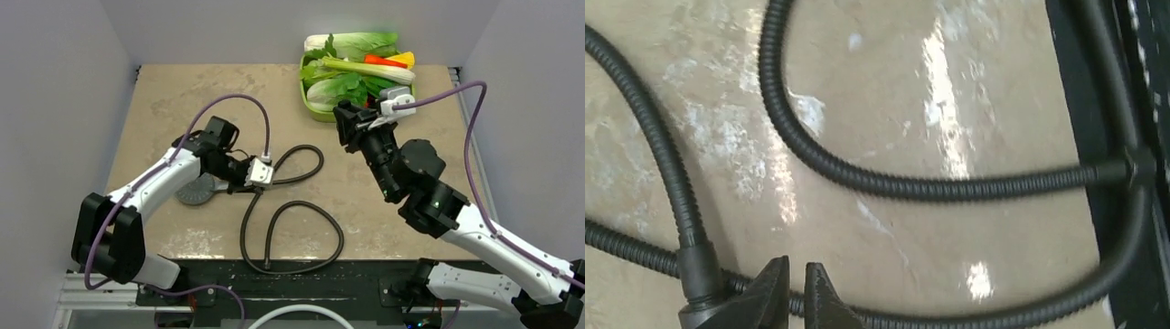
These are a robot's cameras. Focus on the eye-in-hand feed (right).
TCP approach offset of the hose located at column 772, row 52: 14.6 cm
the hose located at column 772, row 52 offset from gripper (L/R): 1.9 cm left
